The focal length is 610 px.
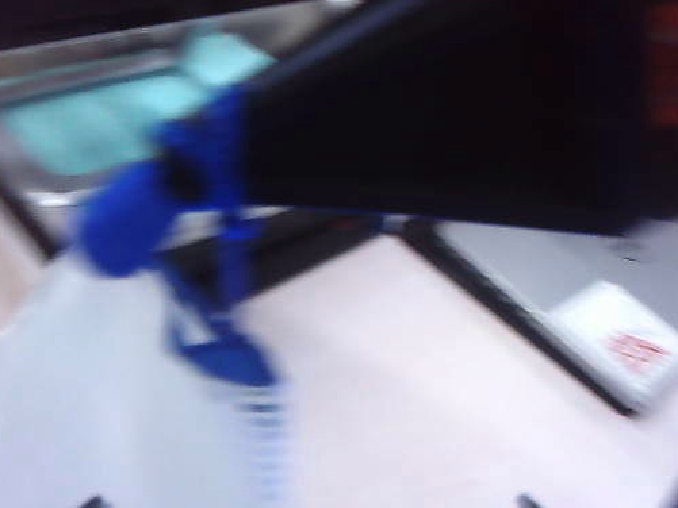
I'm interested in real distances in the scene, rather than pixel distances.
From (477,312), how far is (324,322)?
0.136 meters

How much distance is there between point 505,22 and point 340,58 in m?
0.027

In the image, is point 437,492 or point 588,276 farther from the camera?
point 588,276

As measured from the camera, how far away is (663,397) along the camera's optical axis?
487mm

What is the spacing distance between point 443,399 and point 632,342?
177mm

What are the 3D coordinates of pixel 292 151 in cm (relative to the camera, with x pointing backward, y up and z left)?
(-10.7, 1.8, 0.8)

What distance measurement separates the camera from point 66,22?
38.4 cm

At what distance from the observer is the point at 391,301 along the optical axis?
1.704 feet

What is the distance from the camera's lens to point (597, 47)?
9.8cm

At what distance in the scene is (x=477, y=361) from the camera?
1.594 ft

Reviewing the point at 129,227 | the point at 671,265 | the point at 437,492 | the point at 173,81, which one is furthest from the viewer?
the point at 671,265

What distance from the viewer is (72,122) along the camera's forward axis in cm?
46.3

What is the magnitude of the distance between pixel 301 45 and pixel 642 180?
0.063 meters

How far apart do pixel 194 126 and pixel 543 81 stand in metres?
0.060

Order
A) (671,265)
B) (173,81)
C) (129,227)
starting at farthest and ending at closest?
(671,265)
(173,81)
(129,227)

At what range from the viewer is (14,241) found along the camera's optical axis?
1.492 feet

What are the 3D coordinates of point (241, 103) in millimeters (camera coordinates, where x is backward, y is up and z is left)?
(-104, 25, 16)

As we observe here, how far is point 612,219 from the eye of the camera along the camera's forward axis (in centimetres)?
10.7

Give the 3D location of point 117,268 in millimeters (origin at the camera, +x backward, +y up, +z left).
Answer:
(-106, -2, 37)

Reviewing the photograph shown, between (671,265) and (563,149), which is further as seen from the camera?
(671,265)

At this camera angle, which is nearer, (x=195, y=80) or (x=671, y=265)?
(x=195, y=80)

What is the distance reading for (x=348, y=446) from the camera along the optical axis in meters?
0.411

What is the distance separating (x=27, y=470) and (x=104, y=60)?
330 mm
